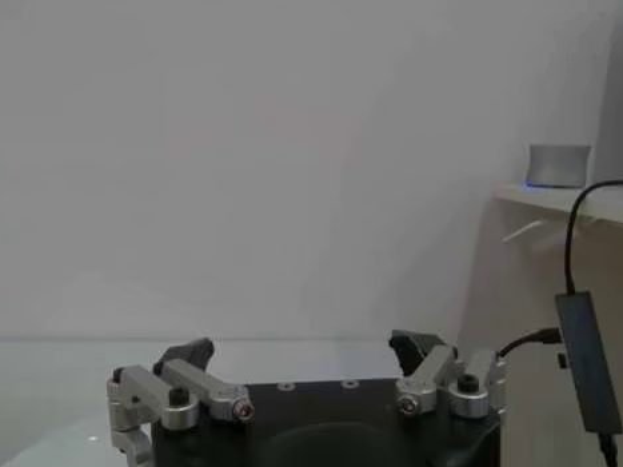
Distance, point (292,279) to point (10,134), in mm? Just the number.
410

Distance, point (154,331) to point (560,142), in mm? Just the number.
611

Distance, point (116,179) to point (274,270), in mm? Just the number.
239

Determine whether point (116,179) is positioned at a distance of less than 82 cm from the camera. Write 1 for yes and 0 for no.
1

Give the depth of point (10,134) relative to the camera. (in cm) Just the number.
52.8

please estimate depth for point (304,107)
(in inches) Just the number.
22.2

